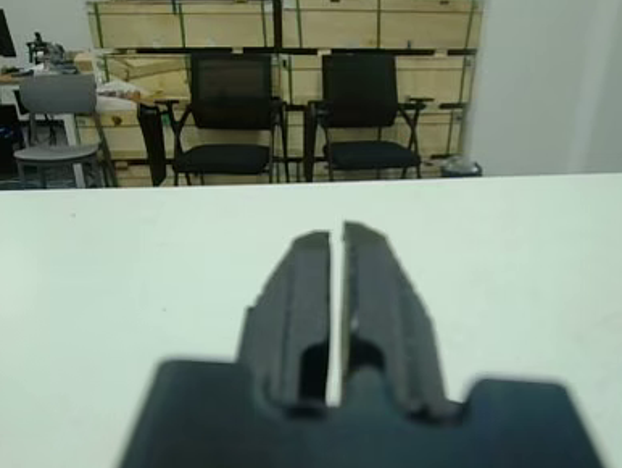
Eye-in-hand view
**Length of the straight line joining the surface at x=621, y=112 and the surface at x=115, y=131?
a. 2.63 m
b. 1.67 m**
a.

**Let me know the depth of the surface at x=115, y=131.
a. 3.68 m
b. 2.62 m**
b.

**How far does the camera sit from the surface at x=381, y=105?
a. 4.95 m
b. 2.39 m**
b.

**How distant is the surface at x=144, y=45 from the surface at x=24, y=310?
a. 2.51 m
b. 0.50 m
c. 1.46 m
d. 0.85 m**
a.

